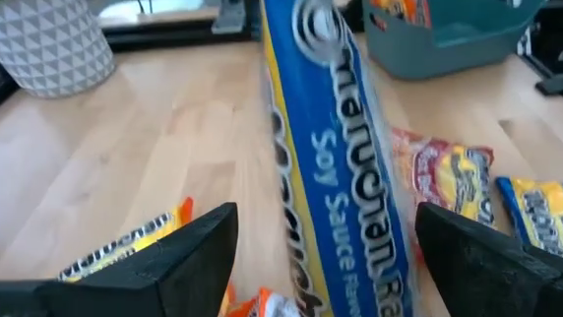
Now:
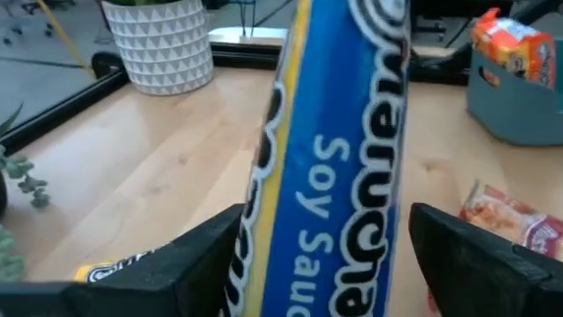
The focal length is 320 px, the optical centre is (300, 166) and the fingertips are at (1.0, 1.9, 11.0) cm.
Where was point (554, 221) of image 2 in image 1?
[436, 141]
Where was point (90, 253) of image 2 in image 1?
[29, 271]
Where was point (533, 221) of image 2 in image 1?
[420, 146]
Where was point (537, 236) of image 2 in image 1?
[421, 158]
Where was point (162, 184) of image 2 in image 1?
[89, 188]
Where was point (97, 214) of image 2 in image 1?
[28, 232]
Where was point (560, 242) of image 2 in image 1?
[440, 159]
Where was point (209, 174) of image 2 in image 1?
[135, 168]
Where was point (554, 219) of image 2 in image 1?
[436, 139]
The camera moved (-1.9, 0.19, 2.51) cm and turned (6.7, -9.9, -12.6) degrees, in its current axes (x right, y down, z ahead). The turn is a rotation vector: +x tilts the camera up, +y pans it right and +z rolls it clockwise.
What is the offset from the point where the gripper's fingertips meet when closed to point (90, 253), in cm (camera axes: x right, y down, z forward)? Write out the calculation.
Same point in image 1: (29, 271)
Lens distortion: small
Corrected for the turn = (29, 271) rotated by (-6.7, 9.9, 12.6) degrees = (88, 246)
Shift in y = 246 - 253 = -7 px, too small to triangulate
Depth ≈ 25.3 cm
Right of the camera ≈ -16.9 cm
Down from the camera ≈ 7.0 cm
Offset = (right, down, depth) - fingertips = (-16.9, 7.0, 25.3) - (1.0, 1.9, 11.0) = (-17.9, 5.1, 14.3) cm
Would closing now pinch that exact spot? no
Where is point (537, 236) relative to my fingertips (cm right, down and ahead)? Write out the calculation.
Same point in image 1: (421, 158)
Lens distortion: small
Corrected for the turn = (421, 158) rotated by (-6.7, 9.9, 12.6) degrees = (485, 232)
Shift in x = 485 - 537 = -52 px
Pixels from centre = 485 - 300 = 185 px
Depth = (focal length × move right - pixels from centre × move ahead) / shift = (320 × (-1.9) - 185 × 2.51) / (-52) = (-608 - 464.35) / (-52) = -1072.35 / (-52) = 20.6 cm
Right of the camera ≈ 15.5 cm
Down from the camera ≈ 4.6 cm
Offset = (right, down, depth) - fingertips = (15.5, 4.6, 20.6) - (1.0, 1.9, 11.0) = (14.5, 2.7, 9.6) cm
Would closing now pinch that exact spot? no
